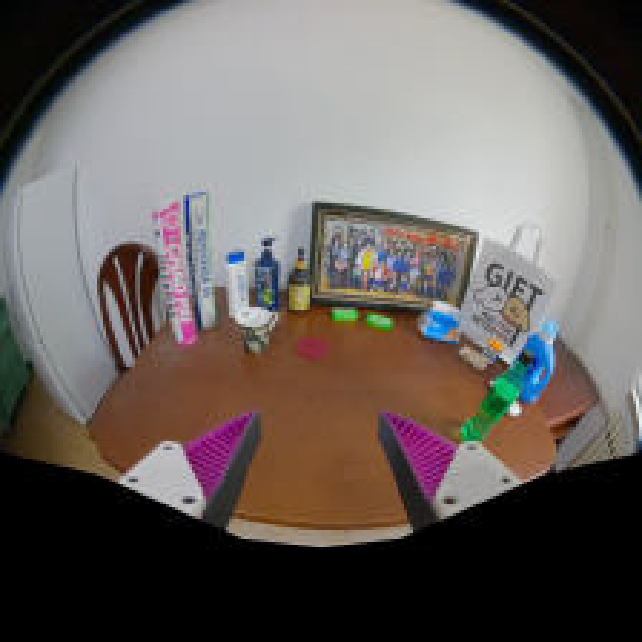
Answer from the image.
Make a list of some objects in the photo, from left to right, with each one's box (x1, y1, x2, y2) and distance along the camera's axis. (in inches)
1. white shampoo bottle: [226, 249, 249, 318], 27.4 in
2. patterned mug: [235, 307, 278, 353], 26.3 in
3. dark blue pump bottle: [255, 238, 281, 312], 29.1 in
4. brown glass bottle: [289, 249, 310, 312], 30.5 in
5. red round coaster: [295, 338, 330, 358], 27.1 in
6. framed group photo: [310, 203, 479, 312], 32.8 in
7. green small box: [332, 307, 358, 321], 32.2 in
8. green small box: [364, 312, 393, 330], 31.3 in
9. green plastic bottle: [459, 350, 533, 441], 13.8 in
10. white gift bag: [461, 226, 556, 364], 25.1 in

